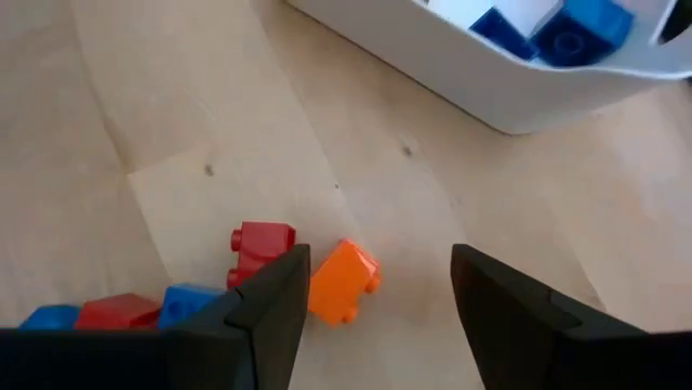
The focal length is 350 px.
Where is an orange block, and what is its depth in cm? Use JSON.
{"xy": [341, 283], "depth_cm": 14.3}
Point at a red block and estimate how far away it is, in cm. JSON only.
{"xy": [260, 248], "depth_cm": 14.3}
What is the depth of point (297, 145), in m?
0.18
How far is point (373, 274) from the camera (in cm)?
14.5
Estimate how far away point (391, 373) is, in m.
0.17
